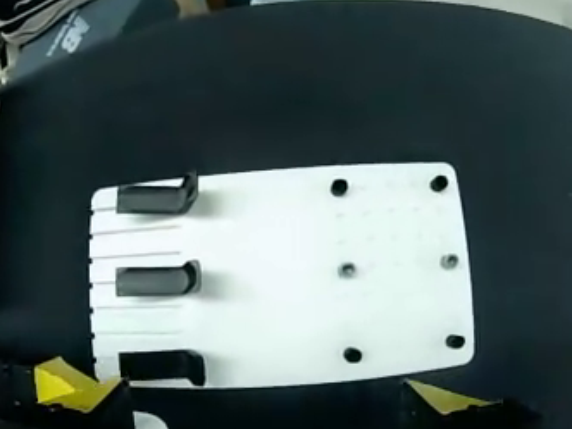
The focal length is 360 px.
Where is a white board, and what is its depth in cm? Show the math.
Pixel: (293, 223)
Endpoints: (272, 169), (286, 384)
Size in the image = √((286 - 272)² + (384 - 169)²) = 215 px
Real size ≈ 15.9 cm
Depth = focal length × real size / size in the image = 360 × 15.9 / 215 = 26.6 cm
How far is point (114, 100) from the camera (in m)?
0.302
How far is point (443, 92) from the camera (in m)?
0.279
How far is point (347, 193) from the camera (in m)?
0.264
